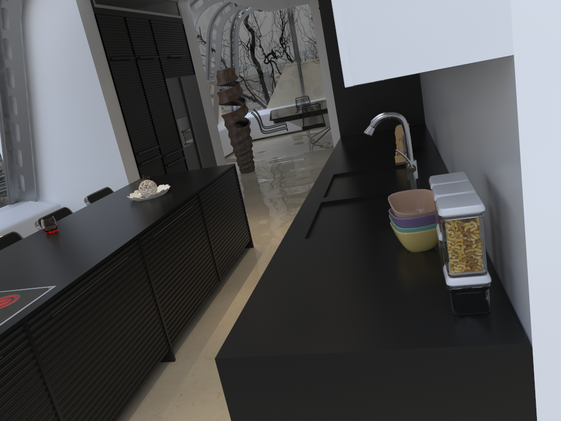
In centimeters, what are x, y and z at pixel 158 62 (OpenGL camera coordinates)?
(-160, 194, -637)

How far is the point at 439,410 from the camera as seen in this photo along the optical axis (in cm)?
126

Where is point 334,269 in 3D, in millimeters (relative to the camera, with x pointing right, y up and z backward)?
(198, -218, -1785)

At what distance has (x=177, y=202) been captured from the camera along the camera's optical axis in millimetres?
3427

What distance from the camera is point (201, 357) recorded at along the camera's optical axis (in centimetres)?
303

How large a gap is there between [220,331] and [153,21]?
185 inches

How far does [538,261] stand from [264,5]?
31.4 ft

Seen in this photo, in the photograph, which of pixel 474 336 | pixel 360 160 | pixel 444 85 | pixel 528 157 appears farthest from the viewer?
pixel 360 160

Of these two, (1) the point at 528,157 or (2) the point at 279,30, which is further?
(2) the point at 279,30

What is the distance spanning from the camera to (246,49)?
12.4 m

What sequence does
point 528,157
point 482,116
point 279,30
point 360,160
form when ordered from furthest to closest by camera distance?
1. point 279,30
2. point 360,160
3. point 482,116
4. point 528,157

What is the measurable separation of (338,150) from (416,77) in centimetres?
112

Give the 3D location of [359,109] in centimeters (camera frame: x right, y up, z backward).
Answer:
(76, 98, -471)

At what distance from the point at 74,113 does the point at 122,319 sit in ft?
11.3

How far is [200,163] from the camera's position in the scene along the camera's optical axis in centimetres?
721

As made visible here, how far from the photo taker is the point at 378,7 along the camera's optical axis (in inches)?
39.5

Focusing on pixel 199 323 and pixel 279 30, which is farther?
pixel 279 30

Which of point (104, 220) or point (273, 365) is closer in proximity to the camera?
point (273, 365)

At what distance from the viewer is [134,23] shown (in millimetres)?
5902

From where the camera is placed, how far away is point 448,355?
47.7 inches

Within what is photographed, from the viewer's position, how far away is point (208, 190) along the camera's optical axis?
391 cm

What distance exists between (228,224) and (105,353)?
6.40 ft

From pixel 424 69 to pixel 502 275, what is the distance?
29.3 inches
